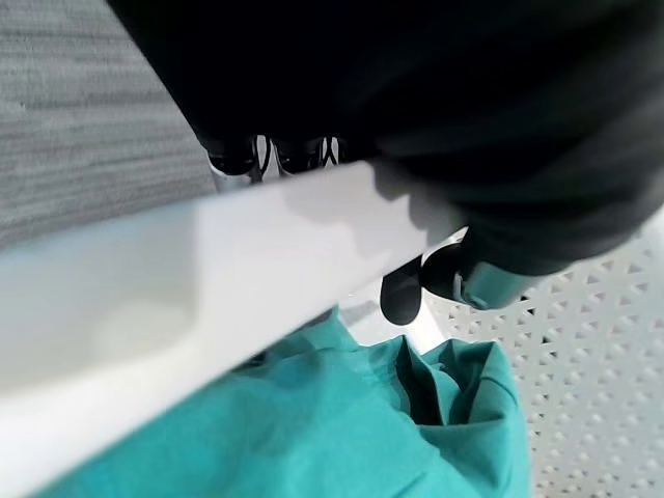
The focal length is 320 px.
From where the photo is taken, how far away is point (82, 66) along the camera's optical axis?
0.575 m

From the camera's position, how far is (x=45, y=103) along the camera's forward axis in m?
0.529

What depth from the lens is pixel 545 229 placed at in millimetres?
72

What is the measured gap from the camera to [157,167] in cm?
61.8

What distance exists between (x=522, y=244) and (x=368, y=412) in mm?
89

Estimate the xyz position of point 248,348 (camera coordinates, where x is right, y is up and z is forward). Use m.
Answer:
(-0.019, -0.016, 0.067)

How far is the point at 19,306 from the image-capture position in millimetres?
46

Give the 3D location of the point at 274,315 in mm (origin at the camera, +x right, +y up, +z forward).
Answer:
(-14, -10, 68)

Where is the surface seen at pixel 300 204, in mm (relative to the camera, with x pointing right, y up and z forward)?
(-8, 13, 68)

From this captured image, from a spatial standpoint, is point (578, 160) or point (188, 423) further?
point (188, 423)

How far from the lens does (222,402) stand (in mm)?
125

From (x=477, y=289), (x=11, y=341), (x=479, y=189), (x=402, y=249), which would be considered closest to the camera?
(x=11, y=341)

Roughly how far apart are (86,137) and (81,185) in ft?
0.294

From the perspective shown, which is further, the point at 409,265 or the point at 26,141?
the point at 26,141

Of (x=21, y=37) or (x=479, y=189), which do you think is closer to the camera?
(x=479, y=189)

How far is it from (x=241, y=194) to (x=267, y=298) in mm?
21

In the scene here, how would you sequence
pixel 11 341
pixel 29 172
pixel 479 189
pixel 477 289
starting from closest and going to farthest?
1. pixel 11 341
2. pixel 479 189
3. pixel 477 289
4. pixel 29 172

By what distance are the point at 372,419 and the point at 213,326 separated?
3.67 inches

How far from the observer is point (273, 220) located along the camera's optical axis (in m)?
0.065

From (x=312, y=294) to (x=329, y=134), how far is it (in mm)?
38

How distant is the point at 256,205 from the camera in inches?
2.50

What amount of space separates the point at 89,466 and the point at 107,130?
2.151ft

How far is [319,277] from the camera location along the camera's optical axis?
7.3 cm
